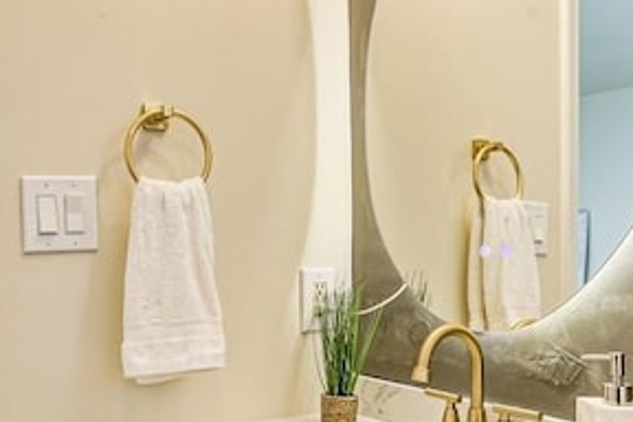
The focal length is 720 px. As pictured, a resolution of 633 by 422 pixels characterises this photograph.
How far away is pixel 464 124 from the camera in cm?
138

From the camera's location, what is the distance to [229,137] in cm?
140

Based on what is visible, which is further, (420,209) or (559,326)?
(420,209)

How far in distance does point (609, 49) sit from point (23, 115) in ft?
3.01

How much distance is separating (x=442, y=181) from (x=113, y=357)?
0.69 metres

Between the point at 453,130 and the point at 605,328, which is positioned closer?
the point at 605,328

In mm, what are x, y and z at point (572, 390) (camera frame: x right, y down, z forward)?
(377, 273, 1173)

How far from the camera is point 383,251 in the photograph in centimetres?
151

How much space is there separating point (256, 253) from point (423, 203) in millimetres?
333

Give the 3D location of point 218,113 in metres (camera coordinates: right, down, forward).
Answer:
(-0.19, -0.19, 1.39)

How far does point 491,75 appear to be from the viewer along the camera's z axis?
1.35m

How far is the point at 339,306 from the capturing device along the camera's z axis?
58.1 inches

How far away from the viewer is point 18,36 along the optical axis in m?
1.16

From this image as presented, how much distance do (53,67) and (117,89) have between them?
12cm

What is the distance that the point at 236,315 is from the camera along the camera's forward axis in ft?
4.58

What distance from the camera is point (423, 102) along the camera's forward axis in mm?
1455

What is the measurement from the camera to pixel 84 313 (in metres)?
1.21

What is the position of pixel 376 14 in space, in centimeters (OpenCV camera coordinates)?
(11, -40, 153)

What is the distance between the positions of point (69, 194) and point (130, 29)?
328 mm

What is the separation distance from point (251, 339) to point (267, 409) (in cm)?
15
